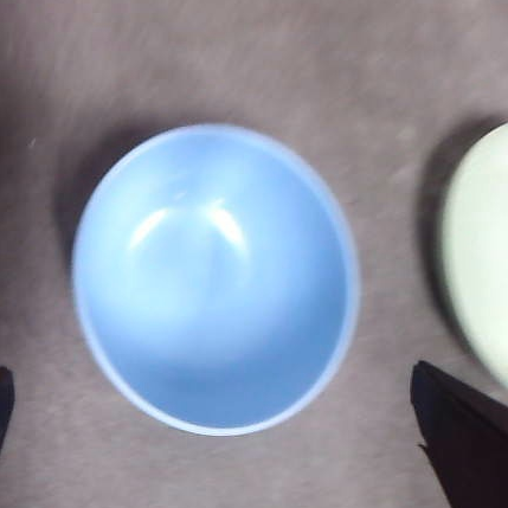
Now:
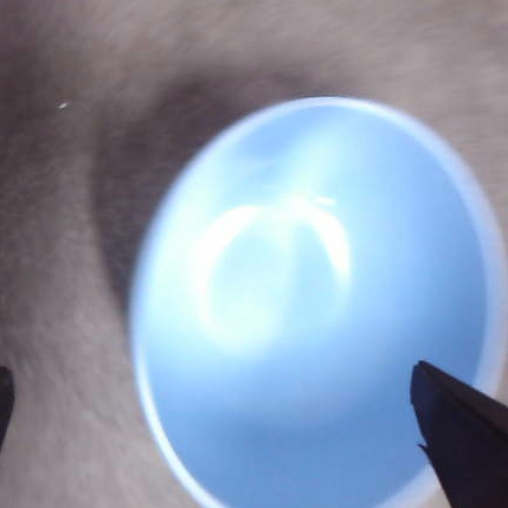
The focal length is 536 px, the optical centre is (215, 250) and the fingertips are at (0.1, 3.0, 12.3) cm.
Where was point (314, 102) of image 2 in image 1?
[202, 129]
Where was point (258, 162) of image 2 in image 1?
[170, 178]
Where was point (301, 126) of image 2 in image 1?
[197, 149]
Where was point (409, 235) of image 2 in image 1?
[290, 233]
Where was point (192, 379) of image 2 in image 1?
[130, 338]
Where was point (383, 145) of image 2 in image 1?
[261, 167]
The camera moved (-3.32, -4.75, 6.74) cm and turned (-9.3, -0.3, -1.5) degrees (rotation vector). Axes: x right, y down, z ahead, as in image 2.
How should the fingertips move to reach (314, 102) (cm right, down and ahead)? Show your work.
Same point in image 1: (202, 129)
Lens distortion: small
Corrected for the turn = (202, 129) rotated by (9.3, 0.3, 1.5) degrees = (209, 33)
Disparity in x = 209 - 314 = -105 px
Pixels from centre = 209 - 215 = -6 px
Depth = (focal length * move right - pixels from centre * move ahead) / disparity = (536 * (-3.32) - (-6) * 6.74) / (-105) = (-1779.52 - (-40.44)) / (-105) = -1739.08 / (-105) = 16.6 cm
Right of the camera = (x - centre x) * depth / focal length = (314 - 215) * 16.6 / 536 = 3.1 cm
Down from the camera = (y - centre y) * depth / focal length = (102 - 250) * 16.6 / 536 = -4.6 cm
From the fingertips = (right, down, depth) - fingertips = (3.1, -4.6, 16.6) - (0.1, 3.0, 12.3) = (3.0, -7.6, 4.3) cm
Would closing now pinch that exact spot? no
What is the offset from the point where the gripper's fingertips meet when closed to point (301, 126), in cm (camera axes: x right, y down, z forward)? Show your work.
Same point in image 1: (197, 149)
Lens distortion: small
Corrected for the turn = (197, 149) rotated by (9.3, 0.3, 1.5) degrees = (203, 55)
Disparity in x = 203 - 301 = -98 px
Pixels from centre = 203 - 215 = -12 px
Depth = (focal length * move right - pixels from centre * move ahead) / disparity = (536 * (-3.32) - (-12) * 6.74) / (-98) = (-1779.52 - (-80.88)) / (-98) = -1698.64 / (-98) = 17.3 cm
Right of the camera = (x - centre x) * depth / focal length = (301 - 215) * 17.3 / 536 = 2.8 cm
Down from the camera = (y - centre y) * depth / focal length = (126 - 250) * 17.3 / 536 = -4.0 cm
From the fingertips = (right, down, depth) - fingertips = (2.8, -4.0, 17.3) - (0.1, 3.0, 12.3) = (2.7, -7.0, 5.0) cm
Would closing now pinch that exact spot? no
